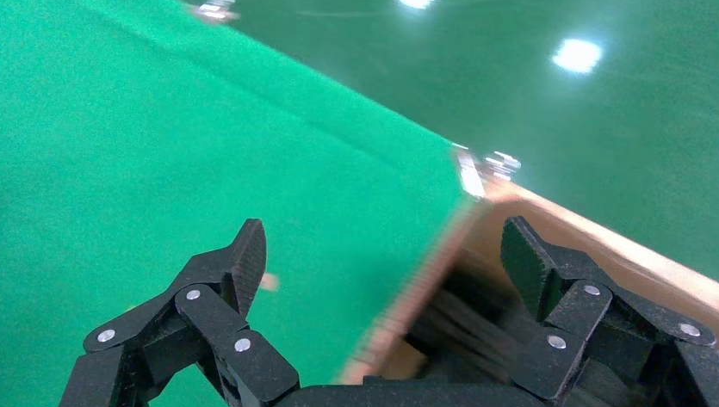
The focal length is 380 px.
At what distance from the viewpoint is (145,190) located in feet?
1.64

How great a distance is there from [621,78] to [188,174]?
55.5 cm

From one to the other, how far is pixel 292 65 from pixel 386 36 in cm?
13.5

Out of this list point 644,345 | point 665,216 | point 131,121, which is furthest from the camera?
point 131,121

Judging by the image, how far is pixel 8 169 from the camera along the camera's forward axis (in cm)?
53.9

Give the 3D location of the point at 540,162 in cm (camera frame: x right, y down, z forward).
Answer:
(20.9, -4.8, 43.3)

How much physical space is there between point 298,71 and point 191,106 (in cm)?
15.9

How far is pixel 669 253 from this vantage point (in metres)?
0.38

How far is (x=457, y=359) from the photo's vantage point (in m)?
0.38

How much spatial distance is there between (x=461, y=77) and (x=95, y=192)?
0.51 m

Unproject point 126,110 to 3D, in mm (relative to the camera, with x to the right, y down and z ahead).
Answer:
(-338, -135, 542)

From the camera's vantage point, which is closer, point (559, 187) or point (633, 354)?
point (633, 354)

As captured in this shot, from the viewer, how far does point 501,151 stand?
444 mm

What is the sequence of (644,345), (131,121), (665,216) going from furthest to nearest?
1. (131,121)
2. (665,216)
3. (644,345)

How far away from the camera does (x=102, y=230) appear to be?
19.31 inches

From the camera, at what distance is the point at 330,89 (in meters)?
0.50

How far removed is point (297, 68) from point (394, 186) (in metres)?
0.22

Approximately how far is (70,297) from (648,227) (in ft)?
2.24

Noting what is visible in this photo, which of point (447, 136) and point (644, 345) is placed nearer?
point (644, 345)

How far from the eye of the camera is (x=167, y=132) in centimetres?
52.1

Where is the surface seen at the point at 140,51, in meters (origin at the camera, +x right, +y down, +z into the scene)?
(-0.334, -0.233, 0.572)

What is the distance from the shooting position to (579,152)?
0.43m

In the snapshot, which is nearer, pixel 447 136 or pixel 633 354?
pixel 633 354
